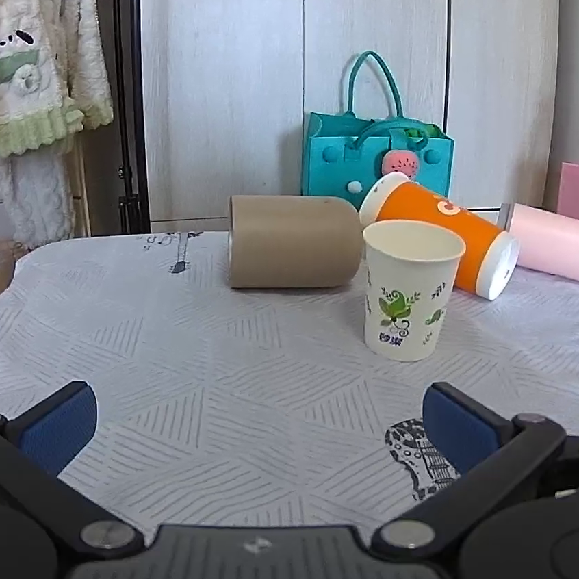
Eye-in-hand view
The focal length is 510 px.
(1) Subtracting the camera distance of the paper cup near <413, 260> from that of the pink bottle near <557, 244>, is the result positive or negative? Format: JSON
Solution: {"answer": "positive"}
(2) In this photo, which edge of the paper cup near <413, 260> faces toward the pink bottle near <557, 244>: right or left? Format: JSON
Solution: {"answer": "right"}
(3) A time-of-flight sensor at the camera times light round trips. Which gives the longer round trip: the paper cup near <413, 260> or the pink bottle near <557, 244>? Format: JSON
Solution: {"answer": "the pink bottle"}
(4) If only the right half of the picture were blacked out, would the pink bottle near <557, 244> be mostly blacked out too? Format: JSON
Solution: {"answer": "yes"}
